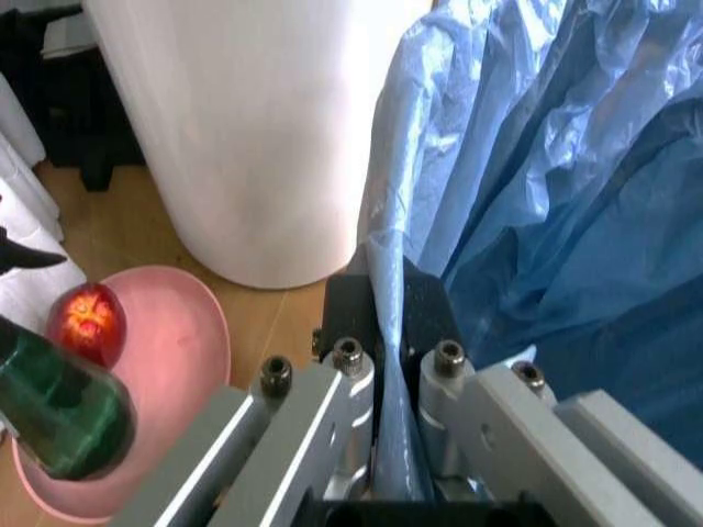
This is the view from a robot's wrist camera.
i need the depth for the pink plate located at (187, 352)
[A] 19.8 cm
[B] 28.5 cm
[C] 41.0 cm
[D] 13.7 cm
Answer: [C] 41.0 cm
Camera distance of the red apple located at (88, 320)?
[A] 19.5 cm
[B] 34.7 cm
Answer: [B] 34.7 cm
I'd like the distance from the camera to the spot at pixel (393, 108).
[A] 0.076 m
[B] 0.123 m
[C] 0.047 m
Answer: [B] 0.123 m
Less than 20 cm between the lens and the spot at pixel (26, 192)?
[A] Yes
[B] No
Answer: [B] No
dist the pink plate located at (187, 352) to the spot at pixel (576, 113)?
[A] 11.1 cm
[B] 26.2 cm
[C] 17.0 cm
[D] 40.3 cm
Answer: [D] 40.3 cm
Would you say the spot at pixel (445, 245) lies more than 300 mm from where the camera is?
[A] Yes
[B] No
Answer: [B] No
